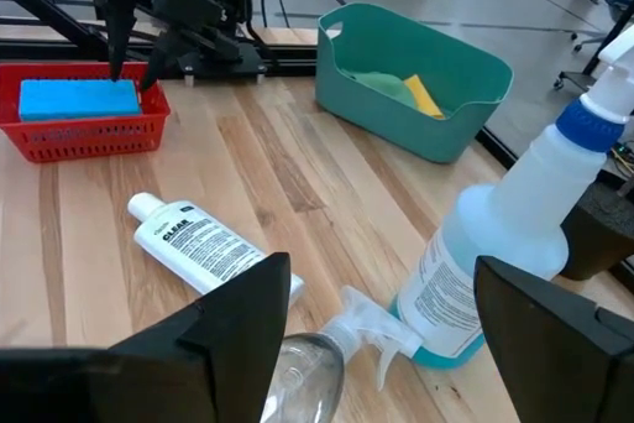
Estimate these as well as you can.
(1) Looking at the image, does the blue rectangular sponge sit to the right of the end effector? Yes or no?
Solution: no
(2) Which direction and how far sideways to align the fingertips with the white bottle at (187, 239)? Use a full sentence.
Solution: The TCP must translate sideways to align with the white bottle at (187, 239), by 15.1 centimeters left.
(3) Would a 20 centimeters advance of the TCP along its approach vector fall short of the blue rectangular sponge? Yes or no?
Solution: yes
(4) Please say if the spray bottle at (502, 220) is on the left or right of the tool. Use a full sentence.
Solution: To bring the tool in line with the spray bottle at (502, 220), nudge it right.
(5) Quick one: depth of the white bottle at (187, 239)? Use a full sentence.
Solution: The range from the camera to the white bottle at (187, 239) is 35.6 centimeters.
(6) From fingertips to the red basket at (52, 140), what's the distance? Use a full sentence.
Solution: Right now, the red basket is 42.7 centimeters from the gripper tips.
(7) Going 6 centimeters along the direction the fingers point: short of the spray bottle at (502, 220) still? Yes or no?
Solution: yes
